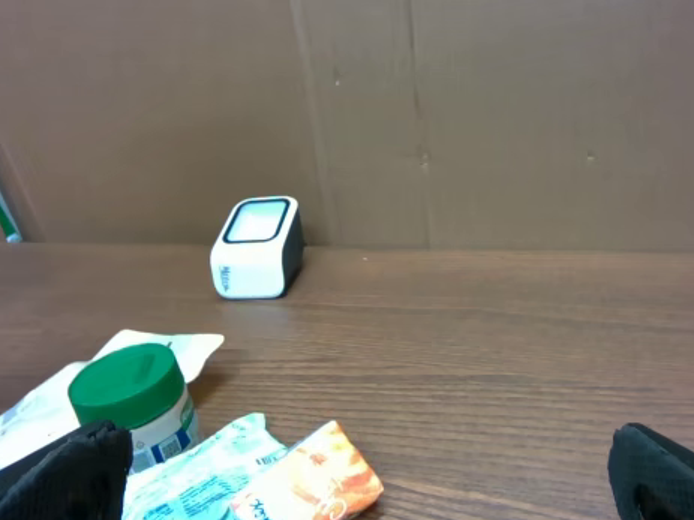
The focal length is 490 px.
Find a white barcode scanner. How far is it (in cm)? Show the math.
Position in the image: (258, 248)
Edge pixels: (213, 248), (303, 248)
Size in pixels = 303 - 213 = 90 px
Actual size ≈ 11.1 cm
Depth = focal length * actual size / size in pixels = 490 * 11.1 / 90 = 60.4 cm
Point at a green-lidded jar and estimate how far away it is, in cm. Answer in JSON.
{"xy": [129, 388], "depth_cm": 29.9}
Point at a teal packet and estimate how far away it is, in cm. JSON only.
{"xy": [179, 493], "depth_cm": 28.5}
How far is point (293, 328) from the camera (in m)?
0.505
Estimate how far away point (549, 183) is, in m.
0.568
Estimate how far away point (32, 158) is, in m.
0.852
